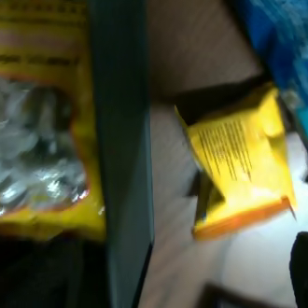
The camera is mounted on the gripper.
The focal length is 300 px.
Query: How much left-right adjustment before the fingers are lined up with the small yellow packet near column 243, row 160 (meters)? A rough figure will do. Answer in JSON. Positive means right.
Result: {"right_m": 0.03}
Query: what's the forward distance to the small yellow packet near column 243, row 160 from the fingertips along the approach axis
I need it in meters. A rough figure will do. Answer in JSON.
Result: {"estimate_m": 0.05}
